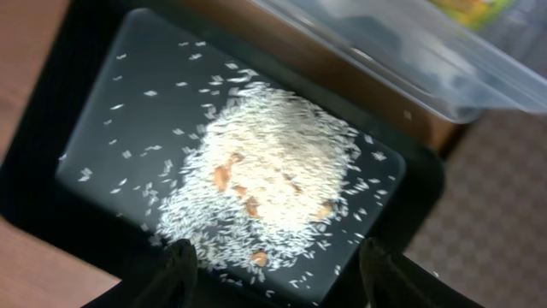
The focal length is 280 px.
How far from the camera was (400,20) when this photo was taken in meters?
0.176

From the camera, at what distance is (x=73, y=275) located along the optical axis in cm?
23.7

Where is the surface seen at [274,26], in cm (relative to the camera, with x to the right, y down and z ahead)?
(-0.1, -9.5, 20.6)

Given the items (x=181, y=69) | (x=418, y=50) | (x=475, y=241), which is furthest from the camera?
(x=475, y=241)

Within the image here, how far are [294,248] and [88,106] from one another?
0.652 feet

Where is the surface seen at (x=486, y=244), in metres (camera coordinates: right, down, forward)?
(0.179, 0.076, 0.233)

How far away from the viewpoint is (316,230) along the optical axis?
229mm

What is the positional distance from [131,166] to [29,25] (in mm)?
127

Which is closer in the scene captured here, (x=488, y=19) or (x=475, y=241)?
(x=488, y=19)

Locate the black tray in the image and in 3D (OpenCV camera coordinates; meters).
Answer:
(94,120), at (-0.141, -0.027, 0.214)

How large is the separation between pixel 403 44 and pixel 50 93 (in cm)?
24.1

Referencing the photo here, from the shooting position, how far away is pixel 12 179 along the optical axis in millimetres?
192

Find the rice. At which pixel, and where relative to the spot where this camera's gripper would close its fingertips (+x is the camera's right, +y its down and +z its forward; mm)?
[274, 162], offset (0, -27, 121)

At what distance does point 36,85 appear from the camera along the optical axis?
17.4 cm

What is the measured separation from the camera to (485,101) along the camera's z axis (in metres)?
0.182

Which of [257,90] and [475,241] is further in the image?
[475,241]

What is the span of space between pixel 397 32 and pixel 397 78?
0.035 m

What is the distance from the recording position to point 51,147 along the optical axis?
8.16 inches

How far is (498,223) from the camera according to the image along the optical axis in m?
0.230
